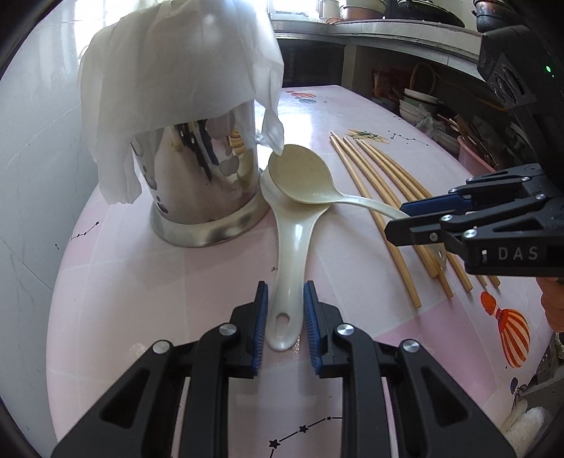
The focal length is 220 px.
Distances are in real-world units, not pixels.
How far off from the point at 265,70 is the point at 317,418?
0.184 meters

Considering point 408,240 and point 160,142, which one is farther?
point 408,240

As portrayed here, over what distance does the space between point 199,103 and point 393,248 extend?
0.512ft

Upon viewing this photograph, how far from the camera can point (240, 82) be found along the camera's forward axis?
0.082 meters

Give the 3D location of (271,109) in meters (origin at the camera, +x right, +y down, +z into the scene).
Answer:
(-0.006, -0.070, 0.104)

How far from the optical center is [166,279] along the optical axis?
0.135m

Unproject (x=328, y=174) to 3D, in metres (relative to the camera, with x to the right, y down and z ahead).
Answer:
(0.040, -0.055, 0.181)

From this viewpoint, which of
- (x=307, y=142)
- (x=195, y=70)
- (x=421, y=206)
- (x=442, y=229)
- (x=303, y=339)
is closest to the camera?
(x=195, y=70)

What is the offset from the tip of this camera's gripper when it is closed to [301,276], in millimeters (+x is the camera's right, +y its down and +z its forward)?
(12, -11, 4)

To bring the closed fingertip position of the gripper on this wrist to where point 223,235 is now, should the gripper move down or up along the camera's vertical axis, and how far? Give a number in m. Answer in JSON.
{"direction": "up", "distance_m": 0.037}

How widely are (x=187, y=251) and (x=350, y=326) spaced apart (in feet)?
0.411

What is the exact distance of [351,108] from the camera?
38.5 centimetres

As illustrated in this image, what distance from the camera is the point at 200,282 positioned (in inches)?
5.34

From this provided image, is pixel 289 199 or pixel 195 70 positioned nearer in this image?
pixel 195 70

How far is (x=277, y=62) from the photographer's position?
9.4cm

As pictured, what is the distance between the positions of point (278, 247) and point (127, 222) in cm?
14.9

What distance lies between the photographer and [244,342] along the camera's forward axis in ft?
0.243

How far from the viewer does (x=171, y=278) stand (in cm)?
13.6

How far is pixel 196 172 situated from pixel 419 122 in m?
0.770

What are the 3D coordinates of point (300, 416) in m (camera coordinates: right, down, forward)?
(0.009, 0.093, 0.084)

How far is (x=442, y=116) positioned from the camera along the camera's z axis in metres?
0.564

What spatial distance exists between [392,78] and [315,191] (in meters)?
1.075

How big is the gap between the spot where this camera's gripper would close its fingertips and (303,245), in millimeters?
38

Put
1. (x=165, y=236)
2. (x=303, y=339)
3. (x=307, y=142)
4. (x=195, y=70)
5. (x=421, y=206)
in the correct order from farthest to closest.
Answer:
(x=307, y=142) > (x=165, y=236) > (x=421, y=206) > (x=303, y=339) > (x=195, y=70)

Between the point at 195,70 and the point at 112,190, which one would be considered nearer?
the point at 195,70

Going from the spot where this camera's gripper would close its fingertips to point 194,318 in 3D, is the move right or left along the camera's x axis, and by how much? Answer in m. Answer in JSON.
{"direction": "left", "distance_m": 0.054}

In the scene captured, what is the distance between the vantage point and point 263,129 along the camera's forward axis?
0.414 feet
